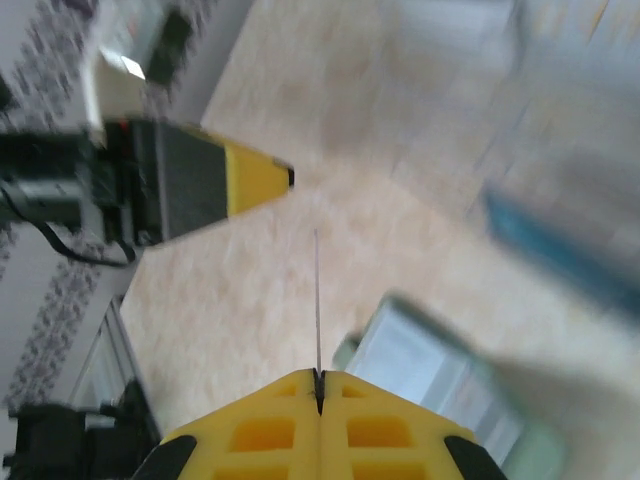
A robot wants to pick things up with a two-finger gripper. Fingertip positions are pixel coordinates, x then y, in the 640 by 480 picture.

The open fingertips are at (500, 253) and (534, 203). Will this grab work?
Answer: Yes

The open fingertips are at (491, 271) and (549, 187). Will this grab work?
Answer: Yes

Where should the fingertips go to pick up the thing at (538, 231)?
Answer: [[494, 253], [536, 199]]

